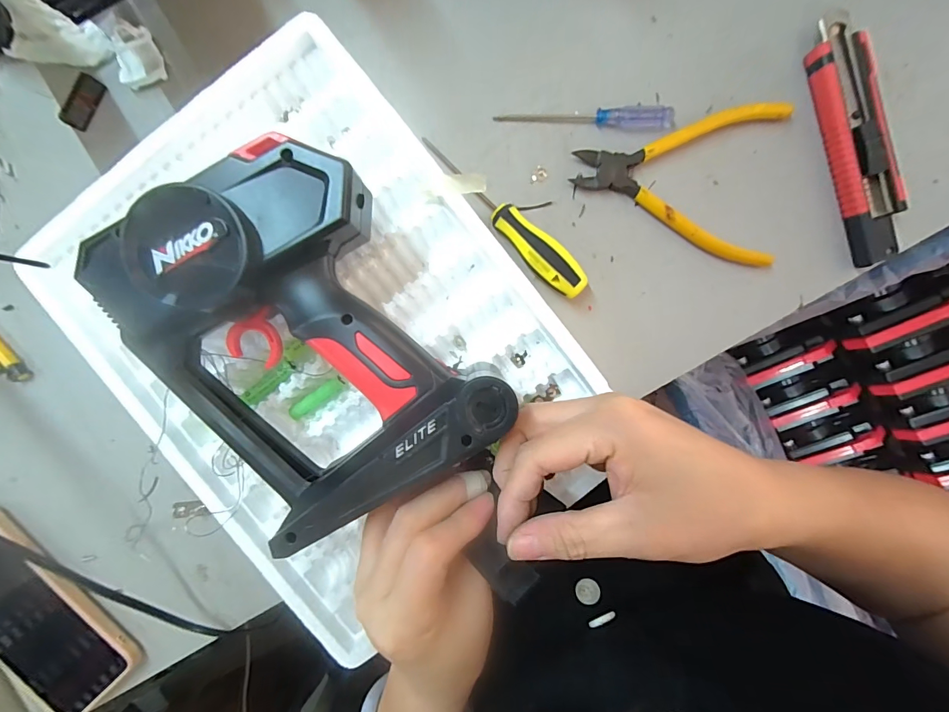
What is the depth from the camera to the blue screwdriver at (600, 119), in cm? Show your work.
Edge pixels: (492, 118), (674, 117)
True size across the view ≈ 12.8 cm
Size in the image = √((674 - 492)² + (118 - 117)²) = 182 px
Focal length ≈ 400 px
Depth = focal length × true size / size in the image = 400 × 12.8 / 182 = 28.1 cm
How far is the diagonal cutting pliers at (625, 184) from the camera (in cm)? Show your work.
Edge pixels: (570, 181), (792, 105)
True size across the view ≈ 16.5 cm
Size in the image = √((792 - 570)² + (181 - 105)²) = 235 px
Depth = focal length × true size / size in the image = 400 × 16.5 / 235 = 28.1 cm
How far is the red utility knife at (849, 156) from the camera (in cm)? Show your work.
Edge pixels: (828, 16), (885, 259)
True size across the view ≈ 17.1 cm
Size in the image = √((885 - 828)² + (259 - 16)²) = 250 px
Depth = focal length × true size / size in the image = 400 × 17.1 / 250 = 27.4 cm
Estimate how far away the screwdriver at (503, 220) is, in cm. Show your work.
Edge pixels: (423, 137), (580, 294)
True size across the view ≈ 15.5 cm
Size in the image = √((580 - 423)² + (294 - 137)²) = 222 px
Depth = focal length × true size / size in the image = 400 × 15.5 / 222 = 27.9 cm
